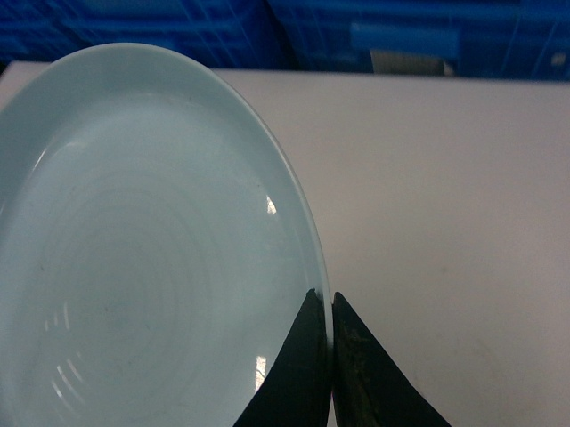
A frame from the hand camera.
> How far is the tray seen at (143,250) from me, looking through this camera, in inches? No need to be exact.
Close to 5 in.
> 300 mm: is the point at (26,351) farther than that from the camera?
No
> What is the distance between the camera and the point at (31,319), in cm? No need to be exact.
15 cm.
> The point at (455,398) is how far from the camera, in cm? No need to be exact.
Its depth is about 23 cm.
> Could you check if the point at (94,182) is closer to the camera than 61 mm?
No
